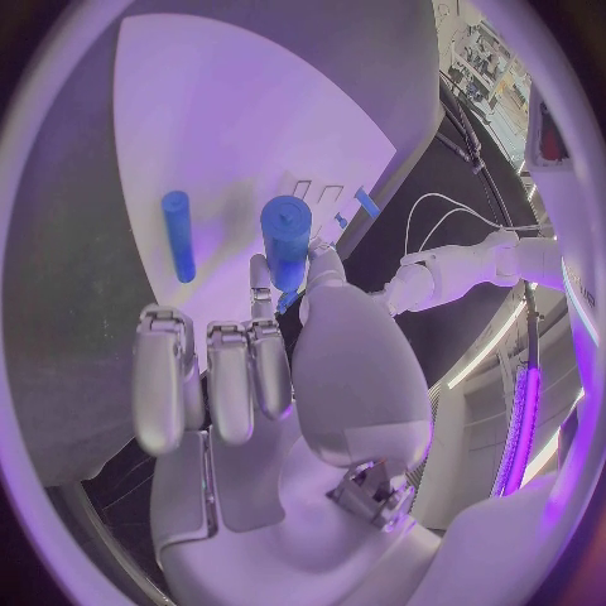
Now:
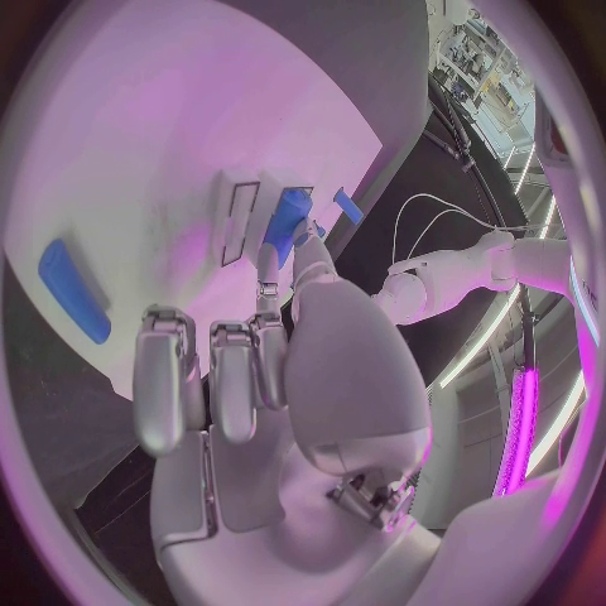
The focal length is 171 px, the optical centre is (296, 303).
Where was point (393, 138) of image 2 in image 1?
[405, 142]
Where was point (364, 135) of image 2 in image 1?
[381, 144]
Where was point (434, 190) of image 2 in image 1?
[445, 190]
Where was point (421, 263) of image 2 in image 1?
[430, 256]
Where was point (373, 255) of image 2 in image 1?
[386, 250]
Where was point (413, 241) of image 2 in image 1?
[424, 236]
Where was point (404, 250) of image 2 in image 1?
[416, 243]
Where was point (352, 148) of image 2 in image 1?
[371, 154]
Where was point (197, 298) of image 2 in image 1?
[250, 264]
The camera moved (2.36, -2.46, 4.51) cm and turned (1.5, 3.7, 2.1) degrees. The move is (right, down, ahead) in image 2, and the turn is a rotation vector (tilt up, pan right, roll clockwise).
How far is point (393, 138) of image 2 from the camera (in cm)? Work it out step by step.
Match in image 1: (405, 142)
Lens distortion: too large to triangulate
Depth by eye: about 23.7 cm
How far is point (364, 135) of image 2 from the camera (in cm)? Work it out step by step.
Match in image 1: (381, 144)
Lens distortion: too large to triangulate
Depth by eye: about 16.0 cm
